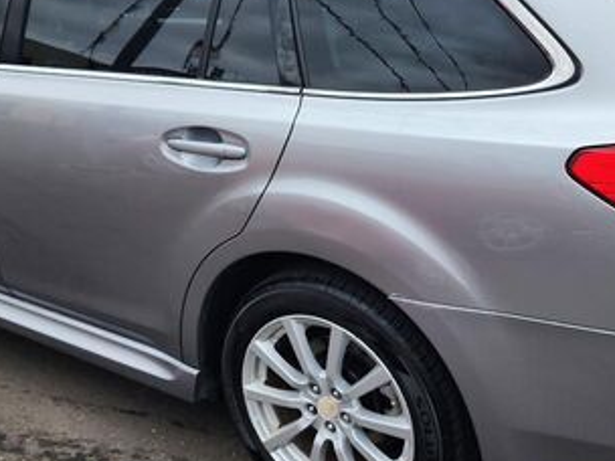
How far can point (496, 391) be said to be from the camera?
7.01 ft

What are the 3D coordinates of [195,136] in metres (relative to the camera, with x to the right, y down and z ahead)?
(-0.30, -0.25, 2.44)

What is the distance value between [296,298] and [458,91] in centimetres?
67

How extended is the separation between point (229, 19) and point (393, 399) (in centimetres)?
110

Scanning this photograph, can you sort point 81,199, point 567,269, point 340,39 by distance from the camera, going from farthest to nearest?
point 81,199
point 340,39
point 567,269

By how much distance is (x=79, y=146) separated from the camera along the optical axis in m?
2.69

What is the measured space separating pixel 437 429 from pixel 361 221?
0.54 metres

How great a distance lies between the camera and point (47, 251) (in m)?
2.93

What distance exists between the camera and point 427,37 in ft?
7.12

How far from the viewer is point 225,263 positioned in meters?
2.46

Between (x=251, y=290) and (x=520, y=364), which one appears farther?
(x=251, y=290)

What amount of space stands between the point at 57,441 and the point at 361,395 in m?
1.16

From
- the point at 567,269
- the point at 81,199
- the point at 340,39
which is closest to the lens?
the point at 567,269

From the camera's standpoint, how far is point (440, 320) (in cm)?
214

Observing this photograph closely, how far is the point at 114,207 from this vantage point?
266cm

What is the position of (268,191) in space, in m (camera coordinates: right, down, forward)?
(-0.10, -0.10, 2.31)

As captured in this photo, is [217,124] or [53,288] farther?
[53,288]

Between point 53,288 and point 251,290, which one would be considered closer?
point 251,290

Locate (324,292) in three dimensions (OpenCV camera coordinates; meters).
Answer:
(0.04, 0.15, 2.31)

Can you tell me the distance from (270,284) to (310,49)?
63 cm

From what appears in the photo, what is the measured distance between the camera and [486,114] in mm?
2043

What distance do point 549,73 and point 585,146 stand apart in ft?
0.66

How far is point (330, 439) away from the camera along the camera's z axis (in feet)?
8.29
